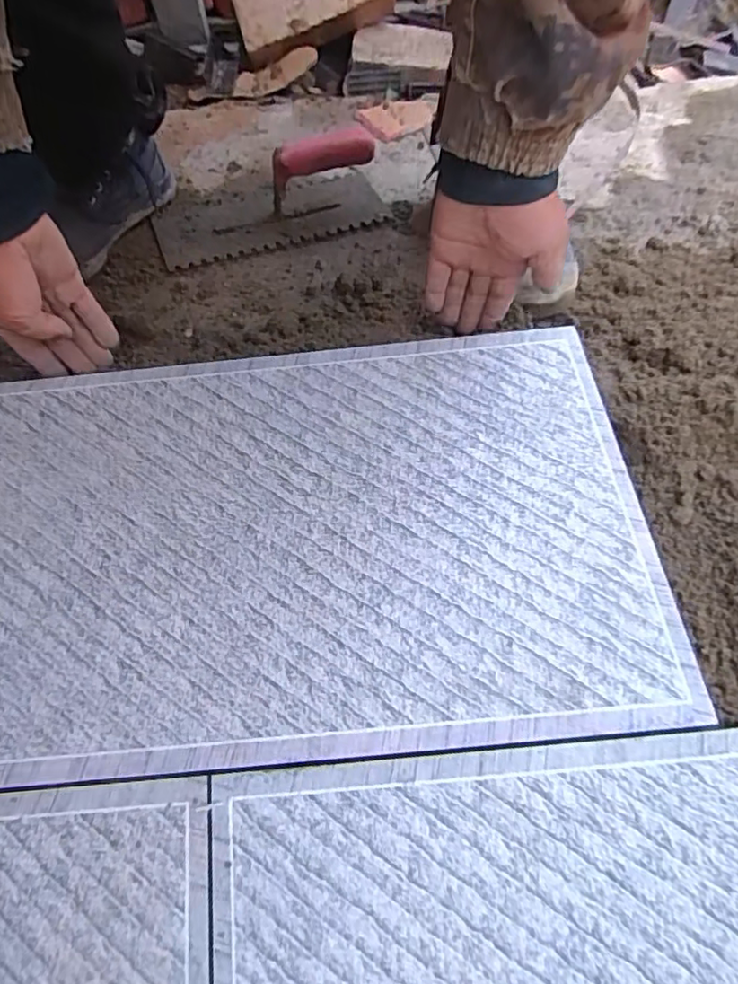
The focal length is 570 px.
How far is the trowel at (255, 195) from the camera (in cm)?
66.4
